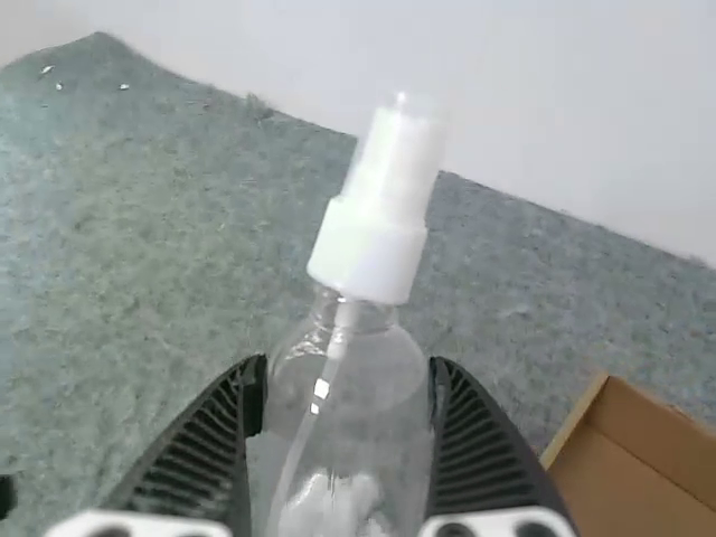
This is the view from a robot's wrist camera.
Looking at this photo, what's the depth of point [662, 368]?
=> That's 396 mm.
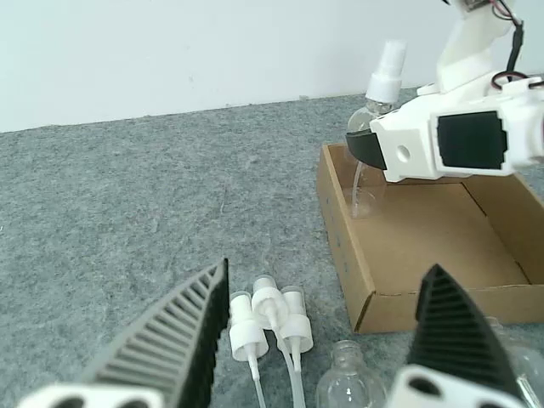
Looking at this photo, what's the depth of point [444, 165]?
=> That's 212 mm.
